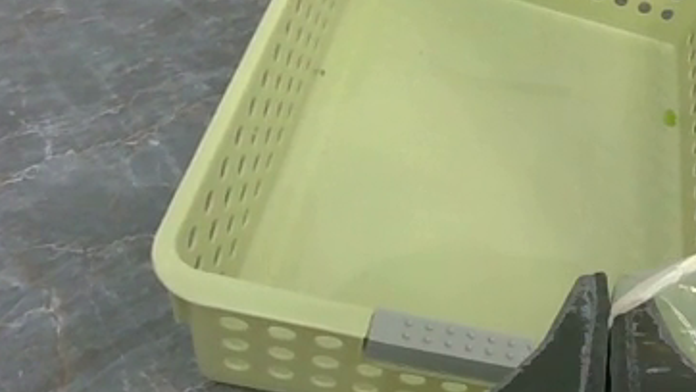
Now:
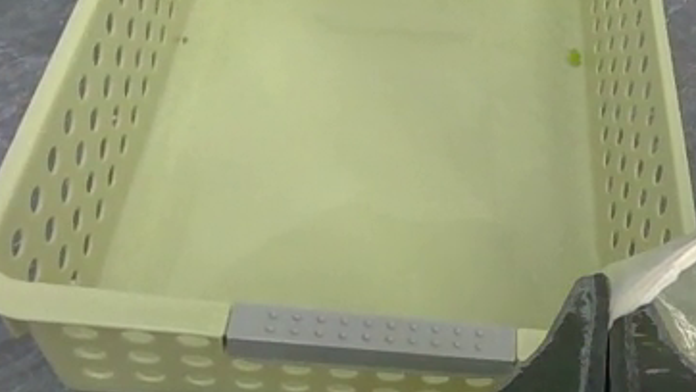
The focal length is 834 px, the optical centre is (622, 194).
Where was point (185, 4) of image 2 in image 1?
[327, 38]
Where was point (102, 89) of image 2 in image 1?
[263, 110]
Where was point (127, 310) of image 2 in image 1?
[276, 298]
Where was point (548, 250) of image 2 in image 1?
hidden
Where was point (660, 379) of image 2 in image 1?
on the gripper
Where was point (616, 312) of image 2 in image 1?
on the gripper
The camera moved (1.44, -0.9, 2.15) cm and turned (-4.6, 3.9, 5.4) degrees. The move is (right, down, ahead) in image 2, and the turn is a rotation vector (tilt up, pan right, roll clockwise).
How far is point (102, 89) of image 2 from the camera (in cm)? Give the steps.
Match in image 1: (263, 110)
Lens distortion: small
Corrected for the turn = (263, 110) rotated by (4.6, -3.9, -5.4) degrees = (180, 76)
Parallax in x = 180 − 102 = 78 px
Pixels from centre = 180 − 622 = -442 px
Depth = (focal length × move right − pixels from centre × move ahead) / parallax = (834 × 1.44 − (-442) × 2.15) / 78 = (1200.96 − (-950.3)) / 78 = 2151.26 / 78 = 27.6 cm
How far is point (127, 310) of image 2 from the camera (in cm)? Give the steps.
Match in image 1: (276, 298)
Lens distortion: small
Corrected for the turn = (276, 298) rotated by (4.6, -3.9, -5.4) degrees = (219, 268)
Parallax in x = 219 − 127 = 92 px
Pixels from centre = 219 − 622 = -403 px
Depth = (focal length × move right − pixels from centre × move ahead) / parallax = (834 × 1.44 − (-403) × 2.15) / 92 = (1200.96 − (-866.45)) / 92 = 2067.41 / 92 = 22.5 cm
